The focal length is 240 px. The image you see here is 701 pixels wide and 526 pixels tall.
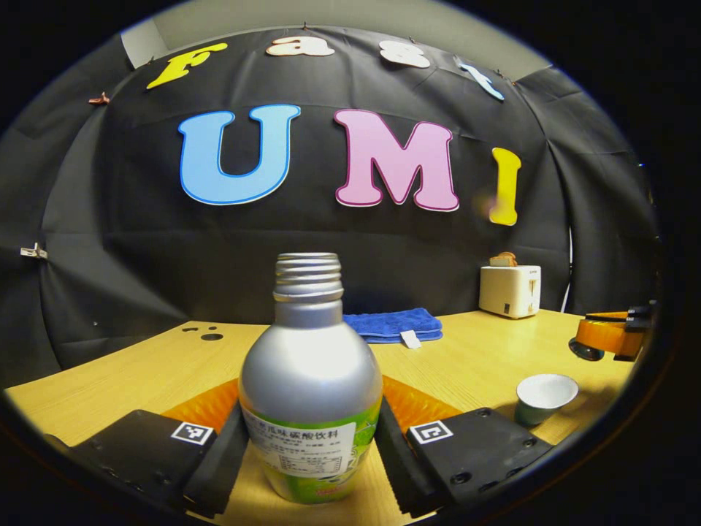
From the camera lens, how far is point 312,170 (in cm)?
50.4

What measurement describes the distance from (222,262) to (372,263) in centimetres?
37.5

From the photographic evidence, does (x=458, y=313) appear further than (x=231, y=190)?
Yes

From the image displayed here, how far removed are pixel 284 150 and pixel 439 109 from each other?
0.521 meters

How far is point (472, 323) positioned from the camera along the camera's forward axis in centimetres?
58.3

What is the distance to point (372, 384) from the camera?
0.280 ft

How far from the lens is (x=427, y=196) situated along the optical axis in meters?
0.576

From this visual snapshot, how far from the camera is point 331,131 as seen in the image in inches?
19.44

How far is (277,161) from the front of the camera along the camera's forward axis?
47.8 centimetres

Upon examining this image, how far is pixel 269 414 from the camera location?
6.9 cm

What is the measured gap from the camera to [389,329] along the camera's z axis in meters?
0.509

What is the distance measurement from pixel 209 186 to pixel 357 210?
0.365 m

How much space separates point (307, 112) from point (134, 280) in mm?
702

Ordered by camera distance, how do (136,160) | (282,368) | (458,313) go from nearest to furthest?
(282,368) < (136,160) < (458,313)

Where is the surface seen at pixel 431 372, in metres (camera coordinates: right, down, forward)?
(0.142, 0.199, 0.330)

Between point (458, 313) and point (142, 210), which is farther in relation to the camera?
point (458, 313)

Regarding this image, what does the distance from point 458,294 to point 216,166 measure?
0.790 m

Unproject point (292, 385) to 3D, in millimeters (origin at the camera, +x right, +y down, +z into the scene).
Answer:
(-19, 51, 73)

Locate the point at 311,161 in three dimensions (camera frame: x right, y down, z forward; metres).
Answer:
(-0.083, -0.274, 0.498)

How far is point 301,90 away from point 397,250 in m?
0.565

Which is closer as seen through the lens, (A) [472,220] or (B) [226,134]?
(B) [226,134]

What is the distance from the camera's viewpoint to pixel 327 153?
0.502 metres

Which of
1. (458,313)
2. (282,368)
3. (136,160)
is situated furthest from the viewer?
(458,313)
